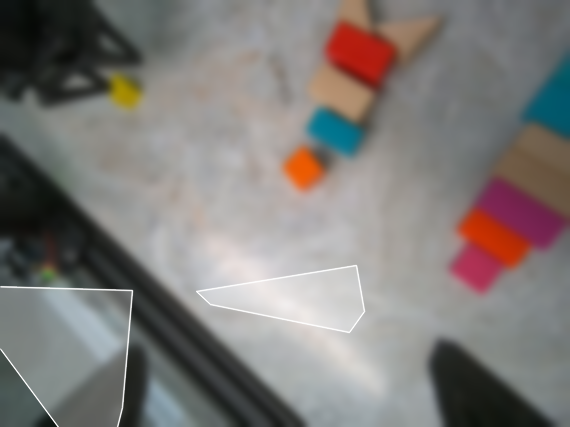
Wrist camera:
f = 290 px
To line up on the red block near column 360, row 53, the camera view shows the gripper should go up.
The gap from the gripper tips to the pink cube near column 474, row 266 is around 23 cm.
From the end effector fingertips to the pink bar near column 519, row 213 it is 25 cm.
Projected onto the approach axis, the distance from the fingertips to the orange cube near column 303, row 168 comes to 22 cm.
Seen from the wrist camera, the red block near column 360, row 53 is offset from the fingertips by 7 cm right.
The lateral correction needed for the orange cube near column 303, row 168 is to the right.
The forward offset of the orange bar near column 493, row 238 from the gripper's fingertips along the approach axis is 15 cm.
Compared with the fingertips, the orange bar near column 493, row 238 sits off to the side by 18 cm right.
